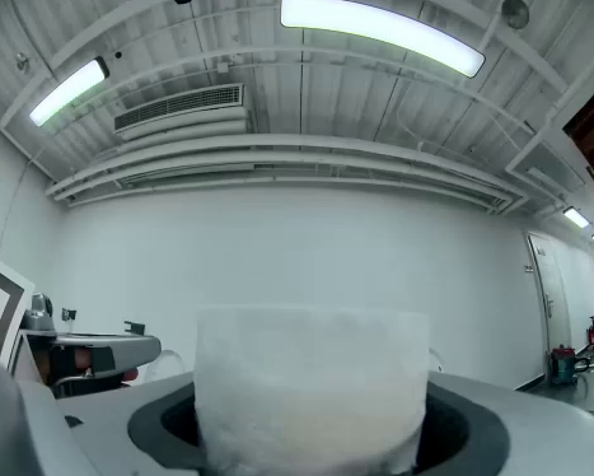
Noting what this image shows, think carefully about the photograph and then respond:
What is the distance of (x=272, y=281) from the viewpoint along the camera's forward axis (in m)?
1.557

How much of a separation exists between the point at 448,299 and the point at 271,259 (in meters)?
1.715

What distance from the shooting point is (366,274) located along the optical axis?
157.7cm

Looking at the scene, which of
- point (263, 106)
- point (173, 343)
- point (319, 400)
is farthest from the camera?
point (263, 106)

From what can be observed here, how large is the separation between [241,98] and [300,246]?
1296 mm

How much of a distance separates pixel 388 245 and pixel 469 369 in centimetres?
148.5

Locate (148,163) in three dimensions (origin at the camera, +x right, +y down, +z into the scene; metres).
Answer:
(-1.488, -0.798, 1.670)

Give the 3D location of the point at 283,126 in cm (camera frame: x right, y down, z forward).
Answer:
(-14.4, -110.4, 182.2)

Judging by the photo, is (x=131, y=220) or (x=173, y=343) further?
(x=131, y=220)

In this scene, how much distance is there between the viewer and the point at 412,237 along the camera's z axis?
174.5 centimetres

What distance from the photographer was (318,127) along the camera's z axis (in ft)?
5.948

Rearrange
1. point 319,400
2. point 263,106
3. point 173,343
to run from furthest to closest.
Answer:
point 263,106 → point 173,343 → point 319,400

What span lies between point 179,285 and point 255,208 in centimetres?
100.9

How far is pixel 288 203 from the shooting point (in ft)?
6.269

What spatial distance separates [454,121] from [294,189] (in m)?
1.759

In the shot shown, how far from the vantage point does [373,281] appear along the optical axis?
1.547 metres

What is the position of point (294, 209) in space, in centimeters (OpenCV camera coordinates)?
(-2.5, -27.9, 187.6)

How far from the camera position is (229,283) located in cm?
155.6

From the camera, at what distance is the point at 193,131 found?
1522 mm

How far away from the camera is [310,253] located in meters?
1.666

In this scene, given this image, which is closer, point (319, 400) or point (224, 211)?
point (319, 400)

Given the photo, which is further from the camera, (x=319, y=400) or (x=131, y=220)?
(x=131, y=220)

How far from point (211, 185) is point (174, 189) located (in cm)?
47.0
